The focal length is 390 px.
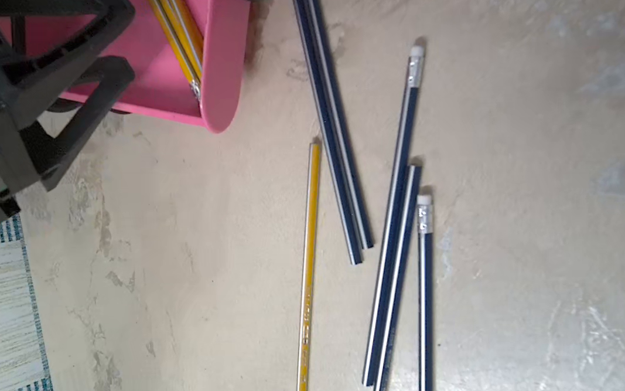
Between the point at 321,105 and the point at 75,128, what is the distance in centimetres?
15.0

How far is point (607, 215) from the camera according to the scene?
0.198 metres

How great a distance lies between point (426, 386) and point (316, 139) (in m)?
0.153

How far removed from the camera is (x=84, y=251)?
49.4 cm

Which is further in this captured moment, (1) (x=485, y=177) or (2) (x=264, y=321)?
(2) (x=264, y=321)

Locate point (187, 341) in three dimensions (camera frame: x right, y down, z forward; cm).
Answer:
(-12.6, 13.7, 37.7)

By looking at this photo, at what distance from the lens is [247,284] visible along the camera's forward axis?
0.322 meters

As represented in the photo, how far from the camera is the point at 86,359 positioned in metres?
0.529

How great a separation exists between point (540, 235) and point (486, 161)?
1.56 inches

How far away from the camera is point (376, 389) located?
263mm

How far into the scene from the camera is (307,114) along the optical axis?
0.273 metres

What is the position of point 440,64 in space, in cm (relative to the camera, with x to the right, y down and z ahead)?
(6.3, -6.3, 22.6)

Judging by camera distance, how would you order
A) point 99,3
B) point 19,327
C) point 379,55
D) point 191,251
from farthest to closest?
point 19,327 > point 191,251 > point 379,55 > point 99,3

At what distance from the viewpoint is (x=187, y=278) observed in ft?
1.200

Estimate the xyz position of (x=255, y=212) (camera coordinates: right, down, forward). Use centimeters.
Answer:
(-4.7, 1.2, 30.8)

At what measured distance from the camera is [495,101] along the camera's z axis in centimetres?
21.5

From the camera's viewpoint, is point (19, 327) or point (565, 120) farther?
point (19, 327)

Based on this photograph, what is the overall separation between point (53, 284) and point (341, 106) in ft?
1.881

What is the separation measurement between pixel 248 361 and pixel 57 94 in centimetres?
25.4

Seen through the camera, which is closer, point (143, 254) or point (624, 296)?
point (624, 296)

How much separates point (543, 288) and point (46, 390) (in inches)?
32.89

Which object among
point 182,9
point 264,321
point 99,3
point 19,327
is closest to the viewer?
point 99,3

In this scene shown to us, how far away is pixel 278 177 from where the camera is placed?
291 mm
